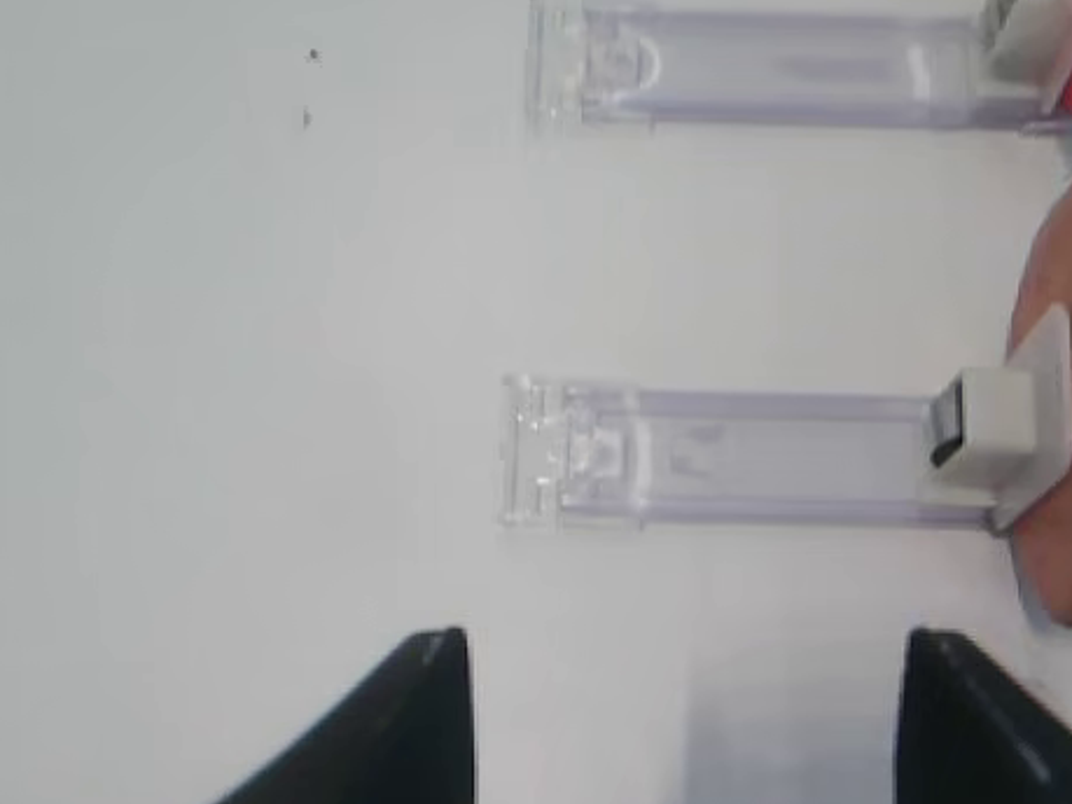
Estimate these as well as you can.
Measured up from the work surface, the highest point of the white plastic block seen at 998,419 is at 43 mm.
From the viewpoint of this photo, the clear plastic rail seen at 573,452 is 294 mm away.
